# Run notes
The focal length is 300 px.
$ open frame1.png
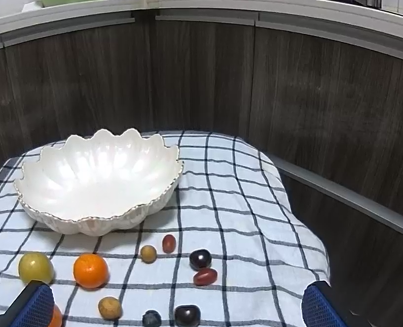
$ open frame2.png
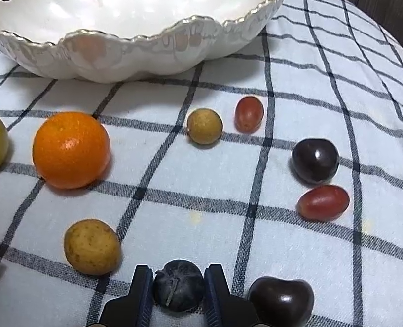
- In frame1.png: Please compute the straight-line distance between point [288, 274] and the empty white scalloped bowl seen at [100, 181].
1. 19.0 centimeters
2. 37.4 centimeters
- 2
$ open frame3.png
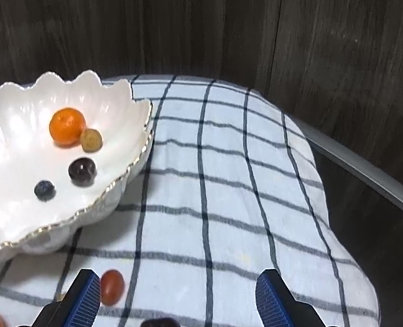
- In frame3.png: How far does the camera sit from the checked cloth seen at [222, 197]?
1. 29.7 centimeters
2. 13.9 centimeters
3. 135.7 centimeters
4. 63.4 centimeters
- 1
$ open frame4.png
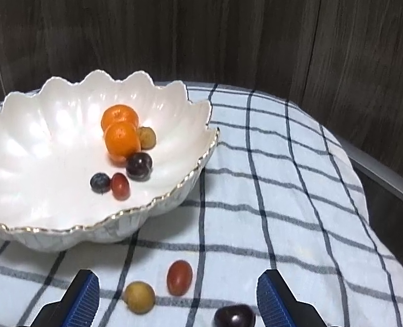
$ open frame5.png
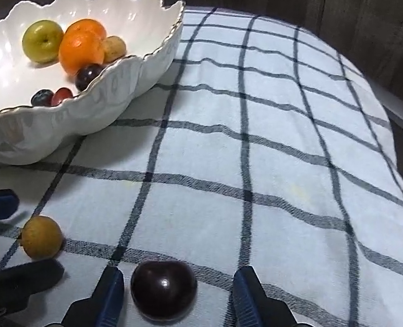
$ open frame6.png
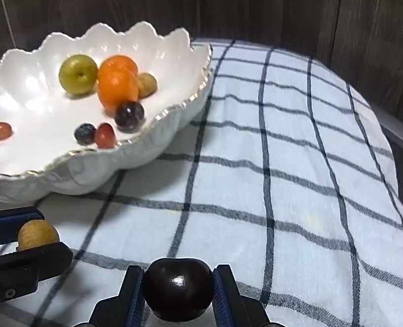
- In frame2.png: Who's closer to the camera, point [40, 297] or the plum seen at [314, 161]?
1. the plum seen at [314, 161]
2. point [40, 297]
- 2
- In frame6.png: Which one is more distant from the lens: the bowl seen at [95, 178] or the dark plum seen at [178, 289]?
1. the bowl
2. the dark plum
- 1
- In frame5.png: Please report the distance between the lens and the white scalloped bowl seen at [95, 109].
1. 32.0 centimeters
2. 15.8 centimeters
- 2
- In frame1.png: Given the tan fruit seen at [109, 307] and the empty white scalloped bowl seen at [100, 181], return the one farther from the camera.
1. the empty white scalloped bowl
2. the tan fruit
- 1
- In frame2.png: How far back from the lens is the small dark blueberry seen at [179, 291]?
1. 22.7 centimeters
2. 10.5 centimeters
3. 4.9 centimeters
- 2
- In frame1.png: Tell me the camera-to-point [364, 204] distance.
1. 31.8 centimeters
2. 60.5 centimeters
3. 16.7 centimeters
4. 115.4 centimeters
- 2
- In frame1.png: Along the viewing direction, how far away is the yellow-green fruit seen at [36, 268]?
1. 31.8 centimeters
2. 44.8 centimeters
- 1
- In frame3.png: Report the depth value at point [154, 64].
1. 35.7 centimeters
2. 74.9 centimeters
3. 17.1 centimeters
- 2
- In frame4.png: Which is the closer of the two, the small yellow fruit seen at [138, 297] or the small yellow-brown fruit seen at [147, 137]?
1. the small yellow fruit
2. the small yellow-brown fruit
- 1
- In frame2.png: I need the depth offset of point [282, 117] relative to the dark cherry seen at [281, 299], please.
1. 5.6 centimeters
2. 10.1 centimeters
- 2
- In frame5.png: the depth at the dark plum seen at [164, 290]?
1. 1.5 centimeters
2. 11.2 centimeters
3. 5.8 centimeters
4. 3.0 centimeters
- 2
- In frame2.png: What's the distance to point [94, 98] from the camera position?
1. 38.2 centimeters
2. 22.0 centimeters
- 2
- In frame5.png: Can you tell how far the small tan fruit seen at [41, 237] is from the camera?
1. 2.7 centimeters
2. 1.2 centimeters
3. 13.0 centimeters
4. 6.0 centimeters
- 3
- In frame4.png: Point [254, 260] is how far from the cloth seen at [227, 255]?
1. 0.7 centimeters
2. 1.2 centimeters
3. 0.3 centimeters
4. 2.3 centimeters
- 4
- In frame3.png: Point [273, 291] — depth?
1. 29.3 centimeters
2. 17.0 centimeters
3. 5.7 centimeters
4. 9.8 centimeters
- 4
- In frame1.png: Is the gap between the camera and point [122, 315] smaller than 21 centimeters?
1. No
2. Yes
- 1
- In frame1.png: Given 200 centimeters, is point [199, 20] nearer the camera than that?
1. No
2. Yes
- 2
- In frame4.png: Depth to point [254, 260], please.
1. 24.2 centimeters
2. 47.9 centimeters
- 1
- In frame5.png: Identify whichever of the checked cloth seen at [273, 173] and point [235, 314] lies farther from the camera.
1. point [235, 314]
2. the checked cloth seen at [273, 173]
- 2
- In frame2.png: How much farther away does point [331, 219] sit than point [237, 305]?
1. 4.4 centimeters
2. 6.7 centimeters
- 2
